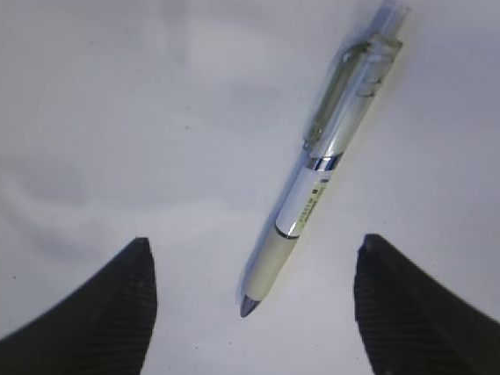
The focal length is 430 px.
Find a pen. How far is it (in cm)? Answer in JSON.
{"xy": [365, 62], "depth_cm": 14.2}
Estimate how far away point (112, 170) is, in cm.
18.3
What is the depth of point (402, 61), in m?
0.148
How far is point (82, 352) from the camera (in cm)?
7.3
